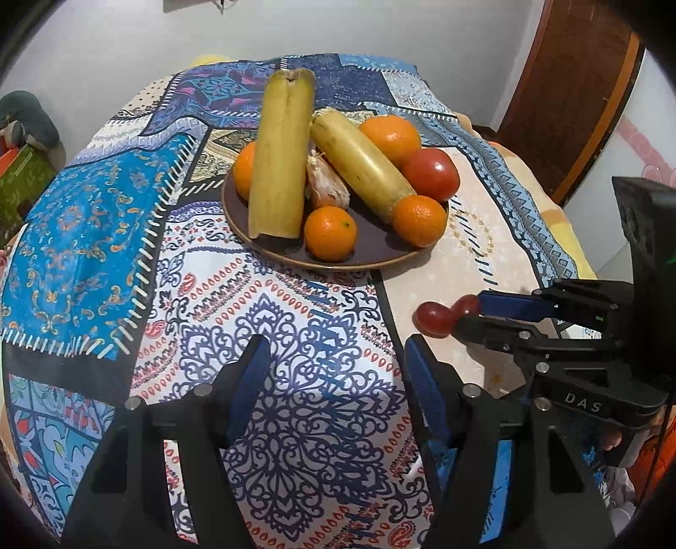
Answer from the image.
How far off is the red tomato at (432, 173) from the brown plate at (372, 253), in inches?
Somewhere around 3.1 in.
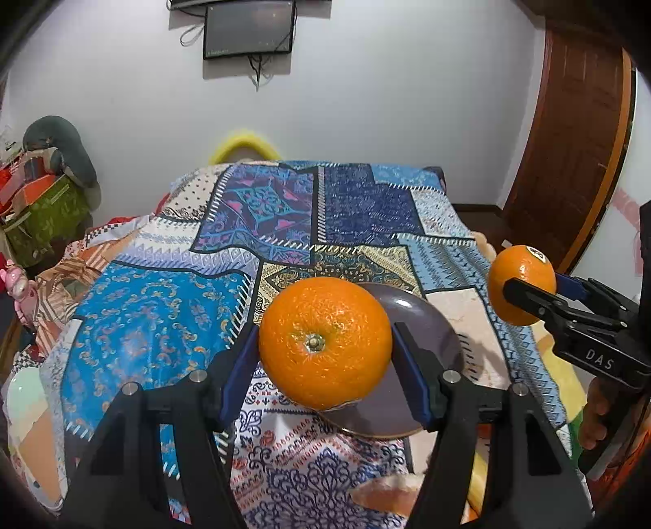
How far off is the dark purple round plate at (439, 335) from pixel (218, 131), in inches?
Somewhere around 48.2 in.
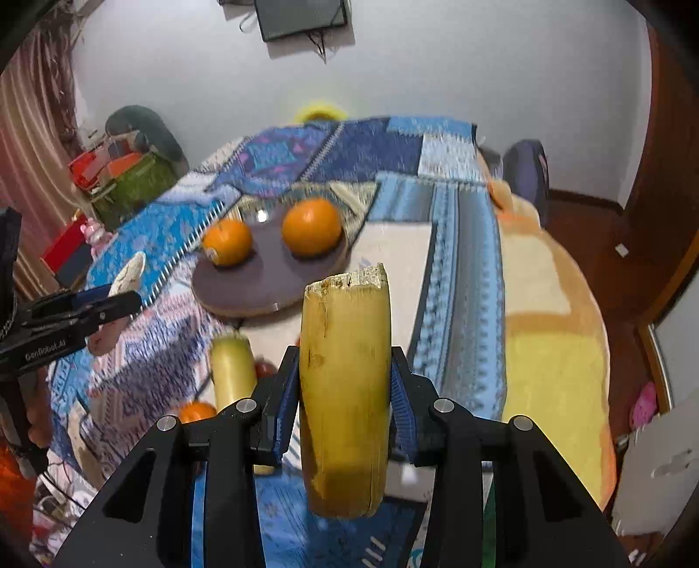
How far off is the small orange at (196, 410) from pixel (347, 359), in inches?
Somewhere around 6.1 in.
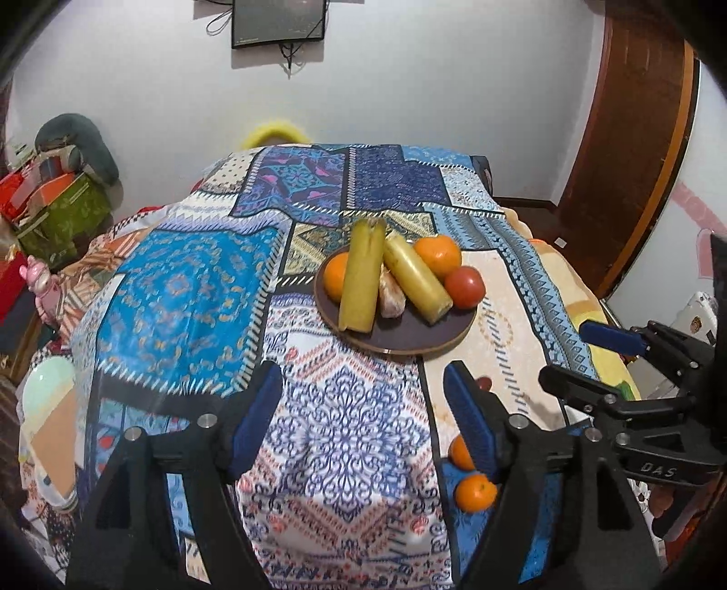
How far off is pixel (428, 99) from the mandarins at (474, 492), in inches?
Somewhere around 60.1 in.
